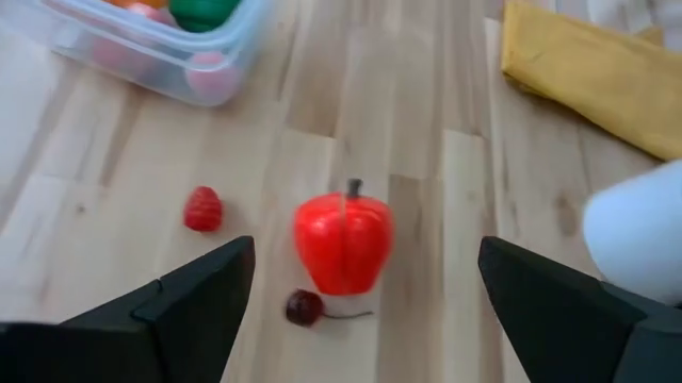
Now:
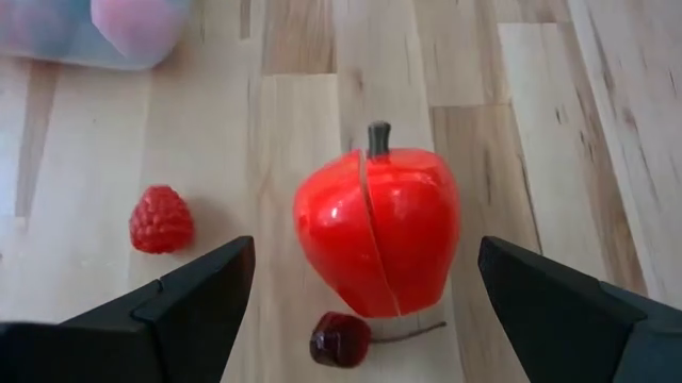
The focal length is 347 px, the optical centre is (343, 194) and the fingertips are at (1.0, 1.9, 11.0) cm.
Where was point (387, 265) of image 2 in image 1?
[344, 261]
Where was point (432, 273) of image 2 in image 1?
[369, 272]
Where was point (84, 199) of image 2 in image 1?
[150, 184]
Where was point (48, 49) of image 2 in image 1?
[147, 81]
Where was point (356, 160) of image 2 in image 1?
[337, 197]
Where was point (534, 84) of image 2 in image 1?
[459, 174]
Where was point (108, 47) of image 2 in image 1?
[187, 89]
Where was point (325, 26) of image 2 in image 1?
[333, 105]
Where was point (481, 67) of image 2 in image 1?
[427, 155]
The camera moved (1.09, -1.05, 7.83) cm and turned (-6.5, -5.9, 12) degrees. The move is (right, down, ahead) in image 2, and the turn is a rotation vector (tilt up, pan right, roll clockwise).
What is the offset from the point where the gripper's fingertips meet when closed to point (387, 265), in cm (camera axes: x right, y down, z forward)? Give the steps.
In image 1: (344, 261)
Lens distortion: small
Corrected for the turn = (344, 261) rotated by (6.5, 5.9, -12) degrees = (389, 216)
Disparity in y = 216 - 265 = -49 px
Pixels from centre = 216 - 194 = 22 px
Depth = (focal length * move down - pixels from centre * move ahead) / disparity = (347 * (-1.05) - 22 * 7.83) / (-49) = (-364.35 - 172.26) / (-49) = -536.61 / (-49) = 11.0 cm
Right of the camera = (x - centre x) * depth / focal length = (387 - 343) * 11.0 / 347 = 1.4 cm
Down from the camera = (y - centre y) * depth / focal length = (265 - 194) * 11.0 / 347 = 2.3 cm
Offset = (right, down, depth) - fingertips = (1.4, 2.3, 11.0) - (1.0, 1.9, 11.0) = (0.4, 0.4, 0.0) cm
Between the fingers? yes
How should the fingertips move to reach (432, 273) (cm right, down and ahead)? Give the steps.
In image 1: (369, 272)
Lens distortion: small
Corrected for the turn = (369, 272) rotated by (6.5, 5.9, -12) degrees = (416, 222)
Disparity in y = 222 - 273 = -51 px
Pixels from centre = 222 - 194 = 28 px
Depth = (focal length * move down - pixels from centre * move ahead) / disparity = (347 * (-1.05) - 28 * 7.83) / (-51) = (-364.35 - 219.24) / (-51) = -583.59 / (-51) = 11.4 cm
Right of the camera = (x - centre x) * depth / focal length = (432 - 343) * 11.4 / 347 = 2.9 cm
Down from the camera = (y - centre y) * depth / focal length = (273 - 194) * 11.4 / 347 = 2.6 cm
Offset = (right, down, depth) - fingertips = (2.9, 2.6, 11.4) - (1.0, 1.9, 11.0) = (1.9, 0.7, 0.4) cm
Between the fingers? yes
